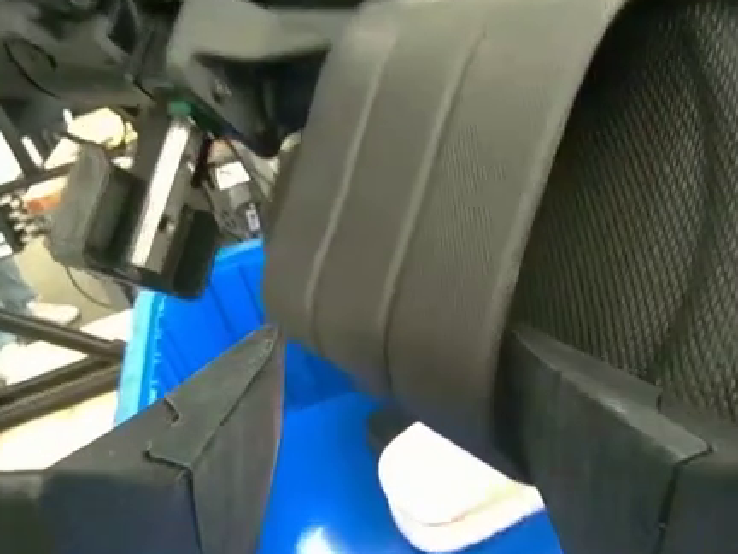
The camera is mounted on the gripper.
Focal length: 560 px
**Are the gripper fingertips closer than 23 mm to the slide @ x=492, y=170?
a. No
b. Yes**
a. No

